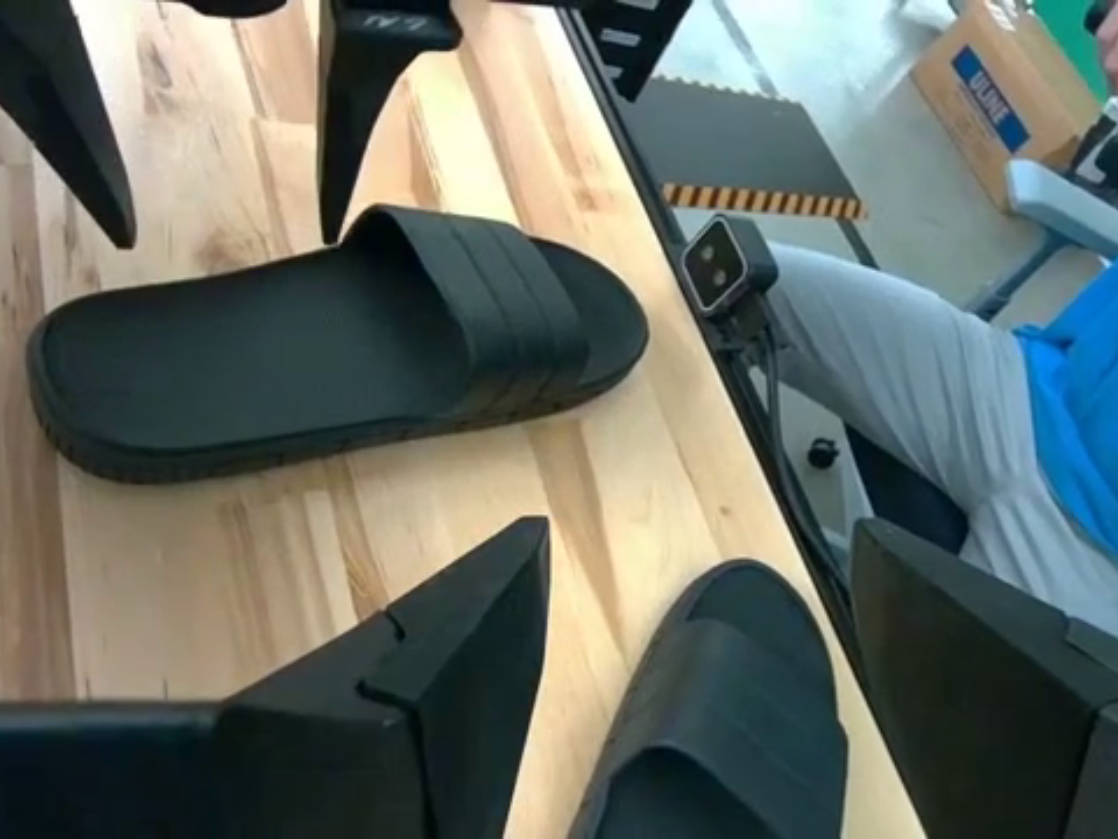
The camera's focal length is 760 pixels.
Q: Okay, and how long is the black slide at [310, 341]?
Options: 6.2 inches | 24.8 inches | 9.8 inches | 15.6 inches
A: 9.8 inches
